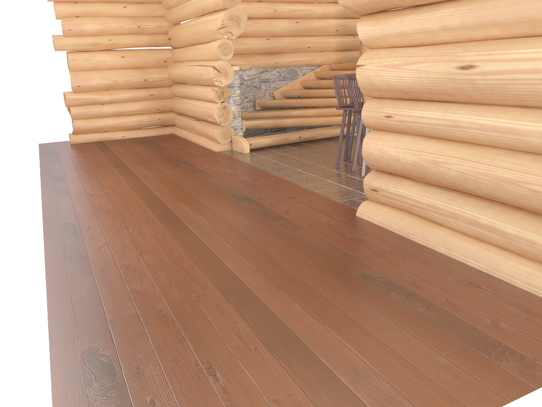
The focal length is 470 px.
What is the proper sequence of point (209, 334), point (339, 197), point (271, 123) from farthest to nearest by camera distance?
1. point (271, 123)
2. point (339, 197)
3. point (209, 334)

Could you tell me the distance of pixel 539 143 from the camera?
3011 millimetres

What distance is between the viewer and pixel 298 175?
6.63 meters

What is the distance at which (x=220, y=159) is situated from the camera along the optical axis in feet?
26.2

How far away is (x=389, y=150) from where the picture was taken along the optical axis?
4.30 m

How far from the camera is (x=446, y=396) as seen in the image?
2225mm

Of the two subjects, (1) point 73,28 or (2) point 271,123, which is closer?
(2) point 271,123

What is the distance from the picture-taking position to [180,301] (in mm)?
3247

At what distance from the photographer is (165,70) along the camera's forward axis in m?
11.0

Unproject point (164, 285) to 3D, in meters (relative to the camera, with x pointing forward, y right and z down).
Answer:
(3.50, -0.79, 0.61)

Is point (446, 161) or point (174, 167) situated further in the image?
point (174, 167)

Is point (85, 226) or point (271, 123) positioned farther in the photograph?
point (271, 123)

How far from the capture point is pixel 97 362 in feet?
8.58

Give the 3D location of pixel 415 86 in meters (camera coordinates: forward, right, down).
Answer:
(3.88, 1.19, -0.97)

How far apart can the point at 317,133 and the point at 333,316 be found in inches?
261

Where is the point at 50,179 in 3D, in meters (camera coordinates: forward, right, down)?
(7.11, -3.35, -0.36)

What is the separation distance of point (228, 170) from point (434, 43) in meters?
3.93

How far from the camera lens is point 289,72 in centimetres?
1041

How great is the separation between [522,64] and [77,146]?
920 centimetres

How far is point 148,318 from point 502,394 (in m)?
2.07

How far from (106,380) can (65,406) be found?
0.23 metres

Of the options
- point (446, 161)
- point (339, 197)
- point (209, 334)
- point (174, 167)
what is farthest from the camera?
point (174, 167)

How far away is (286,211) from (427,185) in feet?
5.15
